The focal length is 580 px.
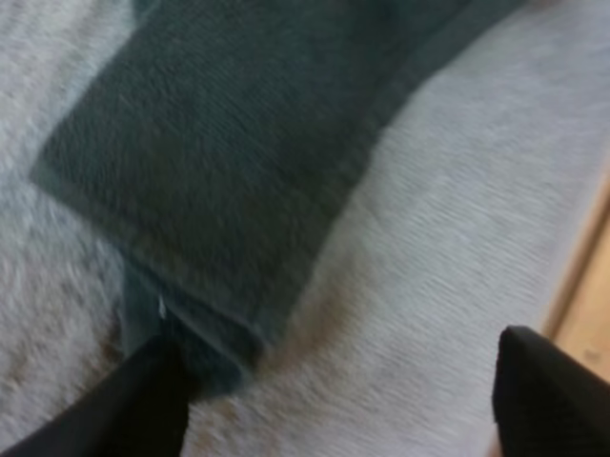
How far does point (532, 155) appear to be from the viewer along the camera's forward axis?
0.713ft

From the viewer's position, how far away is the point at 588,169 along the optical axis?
22.0 centimetres

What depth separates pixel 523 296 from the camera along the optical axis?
8.49 inches

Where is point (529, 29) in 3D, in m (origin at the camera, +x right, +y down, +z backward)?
(0.079, -0.078, -0.218)

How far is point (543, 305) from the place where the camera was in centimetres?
21.7

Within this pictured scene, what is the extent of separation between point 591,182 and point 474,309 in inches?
2.61

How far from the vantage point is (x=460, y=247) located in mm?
213

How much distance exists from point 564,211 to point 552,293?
0.031 m

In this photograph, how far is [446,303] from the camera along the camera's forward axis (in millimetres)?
212

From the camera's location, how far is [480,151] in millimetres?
214

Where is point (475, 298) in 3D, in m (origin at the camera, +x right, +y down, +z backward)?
(0.058, 0.022, -0.213)

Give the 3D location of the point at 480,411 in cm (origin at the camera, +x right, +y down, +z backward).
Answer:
(5.9, 6.3, -21.2)

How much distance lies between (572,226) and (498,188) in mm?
32

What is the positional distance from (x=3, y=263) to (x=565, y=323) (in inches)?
7.81

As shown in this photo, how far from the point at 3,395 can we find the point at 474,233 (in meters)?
0.169

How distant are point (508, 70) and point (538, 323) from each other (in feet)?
0.309

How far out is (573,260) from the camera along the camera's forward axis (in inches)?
8.61

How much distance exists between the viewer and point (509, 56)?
0.711 ft
